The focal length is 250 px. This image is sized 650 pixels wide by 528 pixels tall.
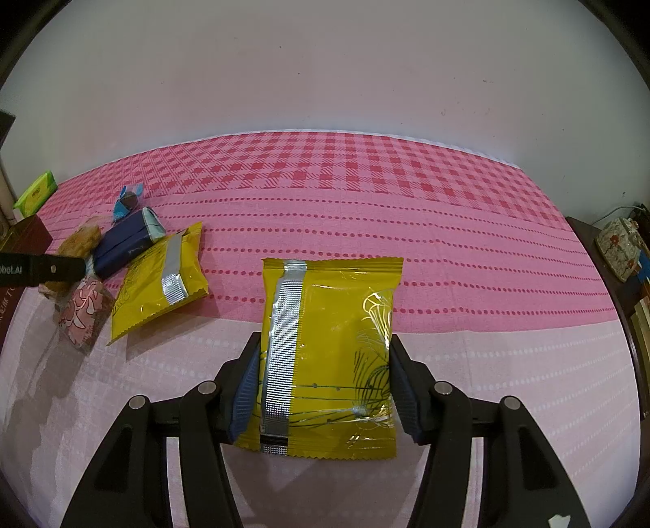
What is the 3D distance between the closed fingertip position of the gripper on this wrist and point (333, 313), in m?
0.028

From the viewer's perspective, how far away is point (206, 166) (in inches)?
10.11

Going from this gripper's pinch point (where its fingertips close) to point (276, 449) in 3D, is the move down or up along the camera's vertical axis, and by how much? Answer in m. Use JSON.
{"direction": "down", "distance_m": 0.038}

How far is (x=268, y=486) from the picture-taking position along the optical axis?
0.261 ft

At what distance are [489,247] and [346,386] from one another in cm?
16.6

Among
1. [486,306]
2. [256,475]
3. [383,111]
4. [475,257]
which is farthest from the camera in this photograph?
[383,111]

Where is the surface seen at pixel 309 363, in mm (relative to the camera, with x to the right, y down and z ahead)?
(-6, 37, 99)

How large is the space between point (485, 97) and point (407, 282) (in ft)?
1.138

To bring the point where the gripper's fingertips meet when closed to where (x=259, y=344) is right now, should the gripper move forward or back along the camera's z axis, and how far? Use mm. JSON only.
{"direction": "back", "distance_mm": 27}

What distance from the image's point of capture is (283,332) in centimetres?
10.5

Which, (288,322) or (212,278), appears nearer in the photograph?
(288,322)

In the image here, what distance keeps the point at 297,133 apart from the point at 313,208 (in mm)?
189

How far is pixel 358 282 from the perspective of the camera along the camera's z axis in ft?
0.382

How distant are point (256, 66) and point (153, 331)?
1.149ft

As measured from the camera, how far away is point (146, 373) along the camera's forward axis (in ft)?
0.357

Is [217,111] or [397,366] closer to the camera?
[397,366]

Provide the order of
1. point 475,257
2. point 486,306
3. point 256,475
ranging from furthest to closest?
point 475,257, point 486,306, point 256,475

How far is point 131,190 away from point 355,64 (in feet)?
1.048

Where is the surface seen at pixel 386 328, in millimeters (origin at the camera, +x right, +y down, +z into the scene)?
(27, 23, 105)

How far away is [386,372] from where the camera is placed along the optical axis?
97mm

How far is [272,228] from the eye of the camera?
182 millimetres

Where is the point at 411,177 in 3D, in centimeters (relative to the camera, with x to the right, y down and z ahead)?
(9.2, -10.2, 23.7)

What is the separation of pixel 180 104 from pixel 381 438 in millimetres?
469

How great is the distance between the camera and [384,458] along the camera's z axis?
0.086 m

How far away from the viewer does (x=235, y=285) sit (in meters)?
0.150

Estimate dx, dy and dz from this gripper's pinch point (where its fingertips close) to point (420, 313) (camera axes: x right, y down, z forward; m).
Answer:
(0.055, -0.014, 0.009)

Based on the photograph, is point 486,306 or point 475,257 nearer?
point 486,306
